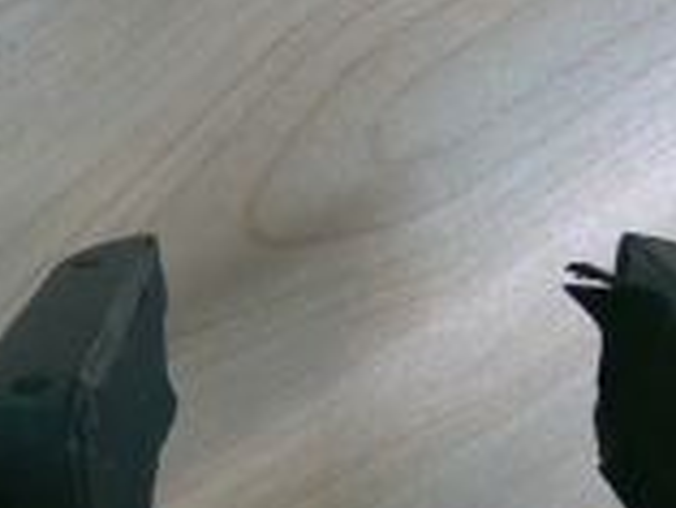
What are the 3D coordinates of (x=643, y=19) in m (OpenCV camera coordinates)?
(0.046, -0.035, 0.145)

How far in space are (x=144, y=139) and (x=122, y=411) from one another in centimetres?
5.8

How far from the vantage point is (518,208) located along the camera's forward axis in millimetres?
145

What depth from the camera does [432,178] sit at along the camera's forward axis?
0.468 ft

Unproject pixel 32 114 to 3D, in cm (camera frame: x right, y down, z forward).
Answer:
(-4.3, -2.0, 13.3)

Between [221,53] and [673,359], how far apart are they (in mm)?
76

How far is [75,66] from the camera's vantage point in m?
0.133

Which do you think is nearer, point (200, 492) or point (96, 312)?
point (96, 312)

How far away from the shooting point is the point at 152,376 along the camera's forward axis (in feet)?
0.330

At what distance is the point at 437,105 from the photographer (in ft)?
0.465

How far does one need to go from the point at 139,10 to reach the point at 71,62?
0.48 inches

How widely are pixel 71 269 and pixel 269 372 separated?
0.154 feet

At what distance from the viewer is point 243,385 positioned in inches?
5.54

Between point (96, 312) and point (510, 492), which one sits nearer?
point (96, 312)

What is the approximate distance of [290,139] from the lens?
0.139m

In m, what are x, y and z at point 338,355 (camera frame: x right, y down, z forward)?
(0.000, 0.016, 0.142)

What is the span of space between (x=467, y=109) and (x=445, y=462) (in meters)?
0.055

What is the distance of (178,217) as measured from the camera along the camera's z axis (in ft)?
0.450

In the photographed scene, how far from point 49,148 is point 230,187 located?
2.6 cm

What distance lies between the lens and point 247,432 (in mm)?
141

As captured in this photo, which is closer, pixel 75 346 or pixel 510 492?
pixel 75 346
